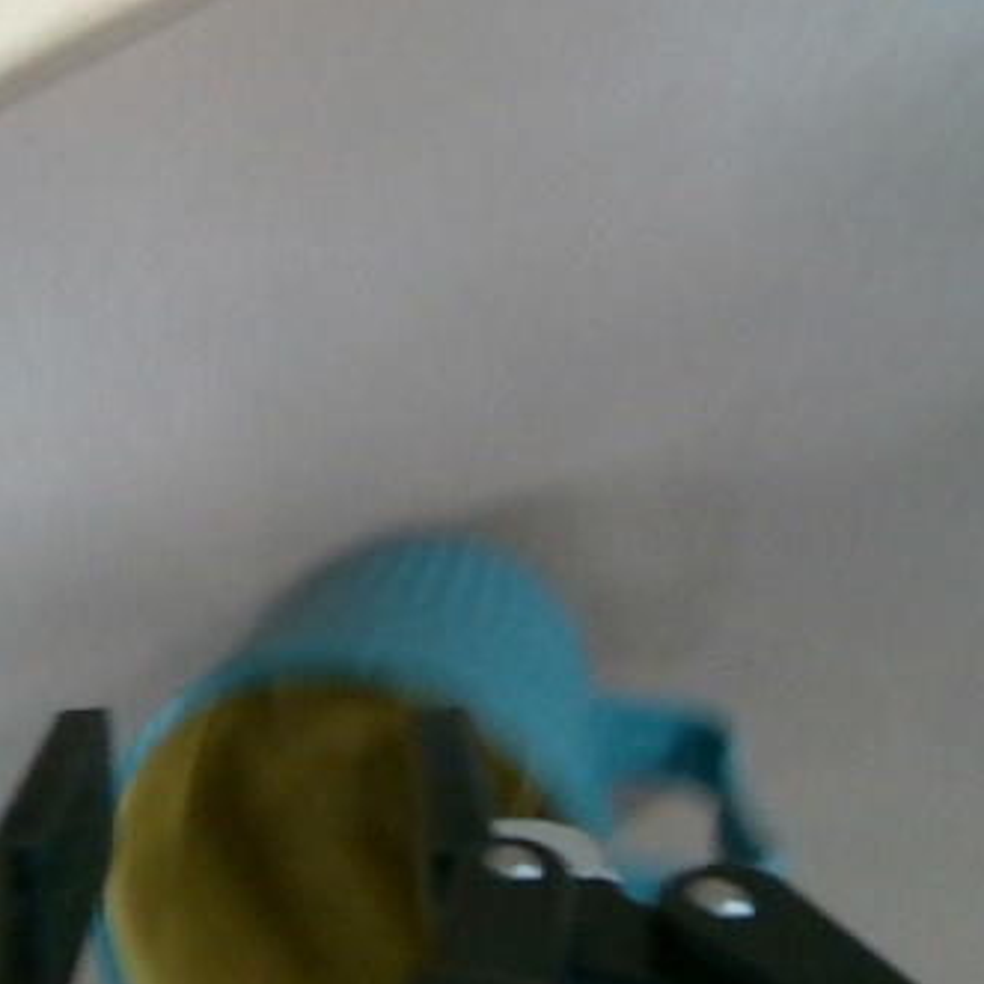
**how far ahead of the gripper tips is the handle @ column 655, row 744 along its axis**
80 millimetres

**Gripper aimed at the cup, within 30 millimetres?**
no

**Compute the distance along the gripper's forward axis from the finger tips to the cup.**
44 millimetres

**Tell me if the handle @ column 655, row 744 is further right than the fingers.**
yes

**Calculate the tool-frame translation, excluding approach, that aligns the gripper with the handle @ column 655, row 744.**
right: 81 millimetres; down: 36 millimetres

